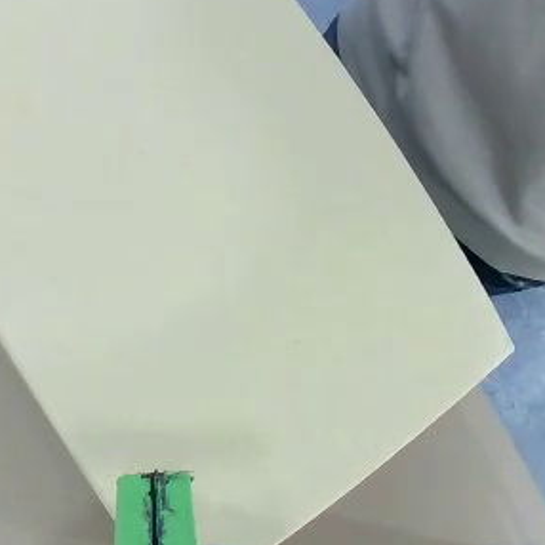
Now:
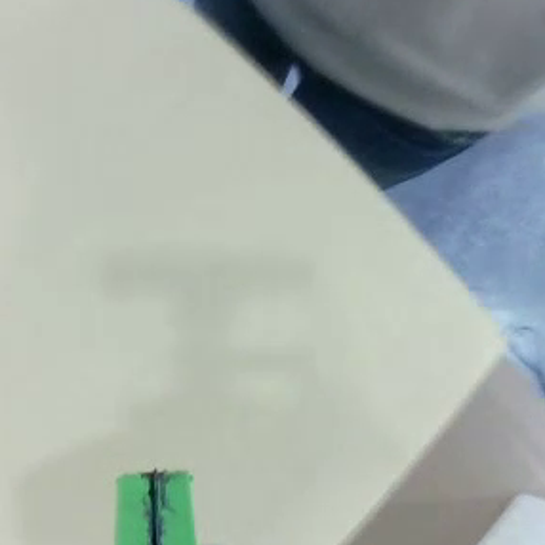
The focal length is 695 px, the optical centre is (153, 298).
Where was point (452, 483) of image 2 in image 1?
[435, 515]
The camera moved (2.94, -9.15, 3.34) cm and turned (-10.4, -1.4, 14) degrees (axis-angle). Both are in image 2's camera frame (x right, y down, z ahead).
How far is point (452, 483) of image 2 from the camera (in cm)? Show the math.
In image 1: (435, 515)
Lens distortion: too large to triangulate
Depth by eye ≈ 36.6 cm
